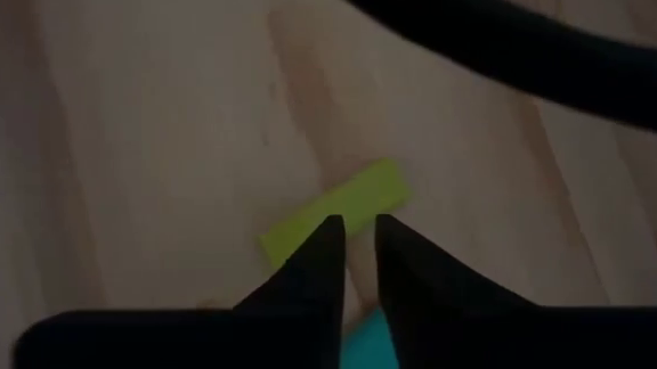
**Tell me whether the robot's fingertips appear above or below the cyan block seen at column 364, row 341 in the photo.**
Above.

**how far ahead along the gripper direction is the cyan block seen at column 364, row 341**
4.2 centimeters forward.

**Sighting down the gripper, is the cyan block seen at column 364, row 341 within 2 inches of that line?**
No.

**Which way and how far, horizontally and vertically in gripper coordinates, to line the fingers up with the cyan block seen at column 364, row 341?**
0.8 centimeters right; 8.5 centimeters down.

